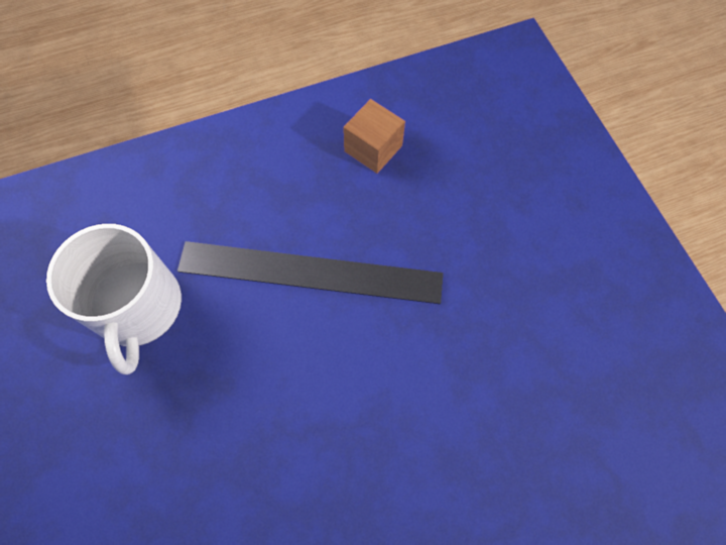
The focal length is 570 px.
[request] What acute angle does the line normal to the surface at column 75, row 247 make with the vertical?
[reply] 90 deg
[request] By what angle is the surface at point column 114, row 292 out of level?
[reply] 0 deg
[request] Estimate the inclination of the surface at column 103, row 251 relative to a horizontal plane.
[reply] 90 deg
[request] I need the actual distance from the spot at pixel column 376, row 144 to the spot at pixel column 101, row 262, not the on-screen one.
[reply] 28 cm
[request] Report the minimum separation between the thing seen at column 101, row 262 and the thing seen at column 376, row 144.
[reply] 22 cm
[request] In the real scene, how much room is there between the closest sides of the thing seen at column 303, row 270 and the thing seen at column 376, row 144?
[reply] 10 cm
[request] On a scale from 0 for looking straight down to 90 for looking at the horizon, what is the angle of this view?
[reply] 22 deg
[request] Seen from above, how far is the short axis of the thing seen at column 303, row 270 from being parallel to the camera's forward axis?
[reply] 7 deg
